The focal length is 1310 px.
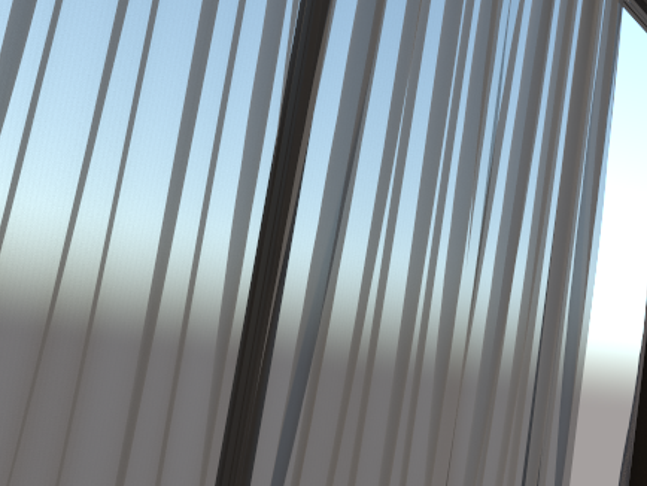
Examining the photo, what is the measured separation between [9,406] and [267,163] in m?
0.84

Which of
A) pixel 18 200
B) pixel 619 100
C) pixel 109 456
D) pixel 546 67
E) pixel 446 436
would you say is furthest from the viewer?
pixel 619 100

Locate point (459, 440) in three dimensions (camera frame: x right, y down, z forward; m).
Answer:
(0.41, 0.59, 4.00)

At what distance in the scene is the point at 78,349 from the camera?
2.48 meters

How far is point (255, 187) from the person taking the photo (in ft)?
9.30

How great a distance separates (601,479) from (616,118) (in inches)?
58.6

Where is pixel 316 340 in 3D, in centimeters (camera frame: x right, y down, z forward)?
(-1, 23, 320)

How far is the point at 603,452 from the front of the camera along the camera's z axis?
540cm

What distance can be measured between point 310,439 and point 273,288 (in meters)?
0.46

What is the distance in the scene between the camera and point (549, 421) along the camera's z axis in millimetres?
4587

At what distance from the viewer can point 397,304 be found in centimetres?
354

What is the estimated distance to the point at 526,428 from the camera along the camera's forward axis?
445 centimetres

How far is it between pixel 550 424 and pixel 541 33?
1.38 meters

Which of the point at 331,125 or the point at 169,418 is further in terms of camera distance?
the point at 331,125

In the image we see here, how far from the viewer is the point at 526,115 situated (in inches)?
163

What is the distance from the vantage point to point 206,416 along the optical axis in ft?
9.18

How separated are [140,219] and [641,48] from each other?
11.2 feet

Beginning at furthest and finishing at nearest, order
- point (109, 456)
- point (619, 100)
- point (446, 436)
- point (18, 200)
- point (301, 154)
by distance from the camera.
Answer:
point (619, 100)
point (446, 436)
point (301, 154)
point (109, 456)
point (18, 200)

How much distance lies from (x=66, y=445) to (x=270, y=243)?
2.32 ft

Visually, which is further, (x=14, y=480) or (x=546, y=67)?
(x=546, y=67)

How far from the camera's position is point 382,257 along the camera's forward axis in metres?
3.45

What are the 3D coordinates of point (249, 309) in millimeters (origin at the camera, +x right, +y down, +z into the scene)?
(-154, 140, 2944)
